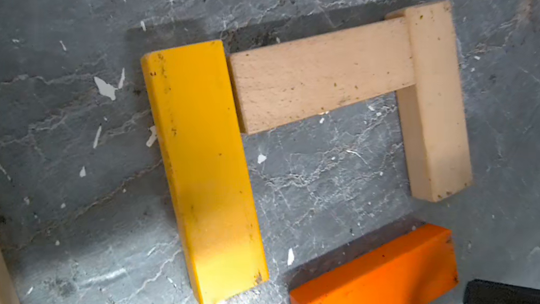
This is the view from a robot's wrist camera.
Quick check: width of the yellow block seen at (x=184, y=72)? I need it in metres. 0.030 metres
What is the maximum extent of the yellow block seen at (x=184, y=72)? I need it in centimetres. 8.8 centimetres
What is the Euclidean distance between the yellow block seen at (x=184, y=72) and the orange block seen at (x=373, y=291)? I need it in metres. 0.122 metres
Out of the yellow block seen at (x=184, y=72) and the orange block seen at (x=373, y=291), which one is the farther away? the orange block
